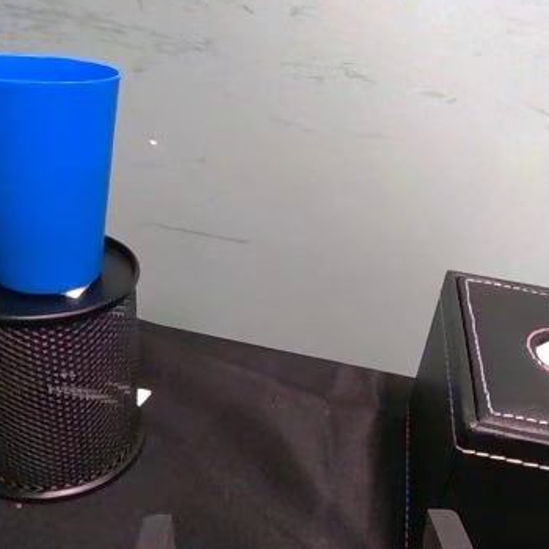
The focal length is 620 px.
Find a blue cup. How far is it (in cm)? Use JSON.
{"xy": [33, 116], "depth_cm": 20.2}
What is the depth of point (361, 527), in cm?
28.3
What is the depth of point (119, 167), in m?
0.655
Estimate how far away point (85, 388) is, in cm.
25.4
